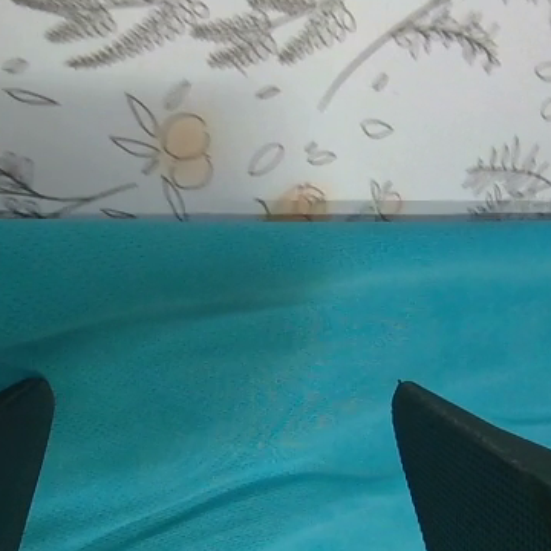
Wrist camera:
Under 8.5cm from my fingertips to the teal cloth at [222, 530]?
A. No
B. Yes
B
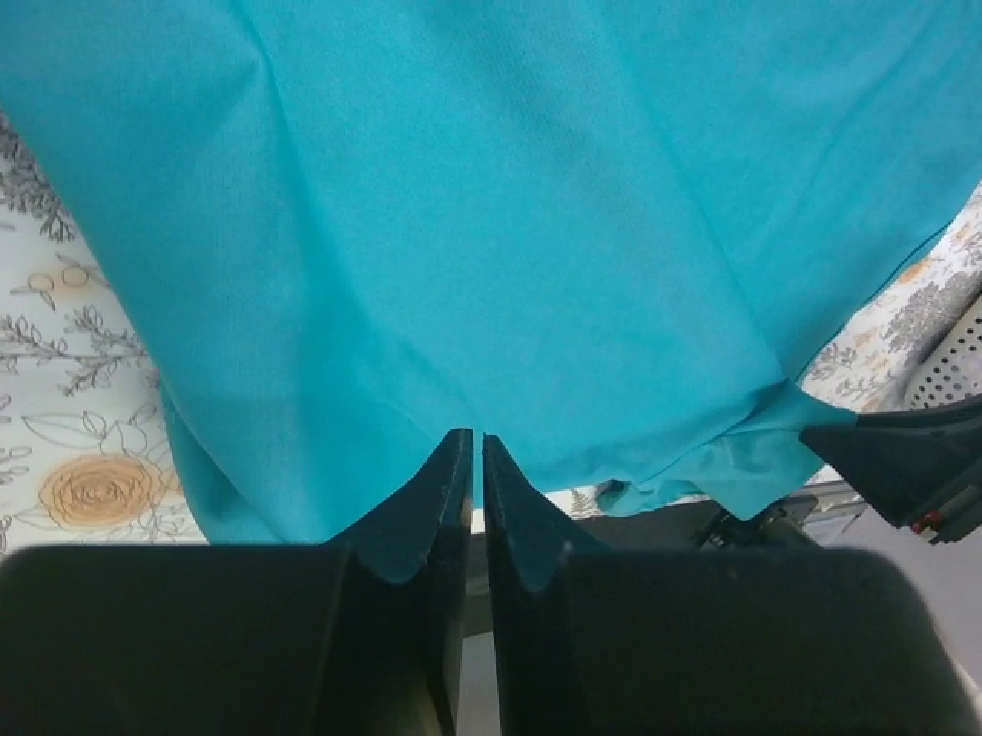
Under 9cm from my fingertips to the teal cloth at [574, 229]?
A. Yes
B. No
B
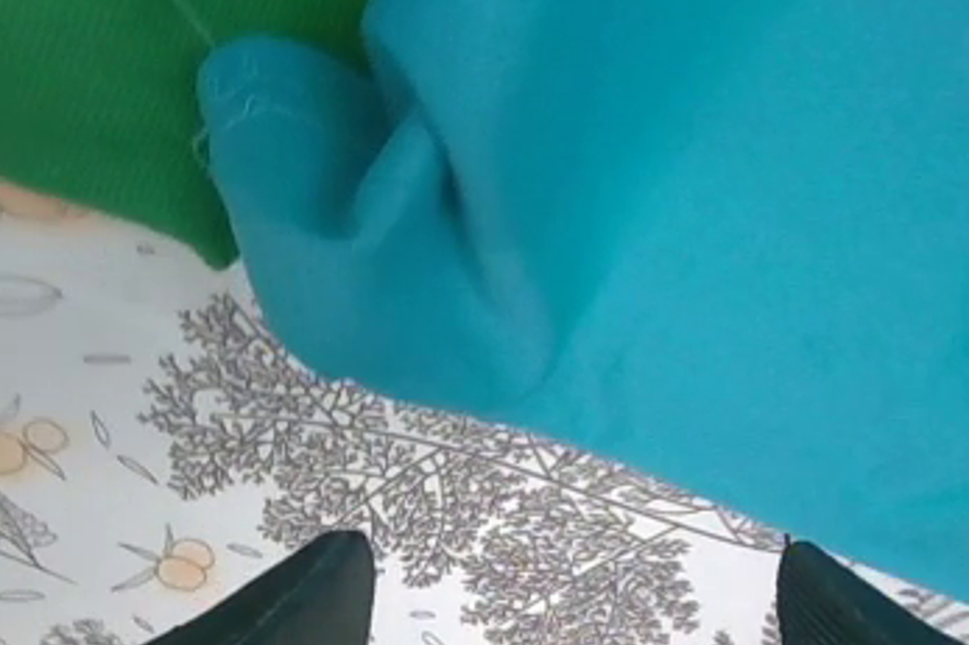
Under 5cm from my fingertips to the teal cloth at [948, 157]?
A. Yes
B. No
B
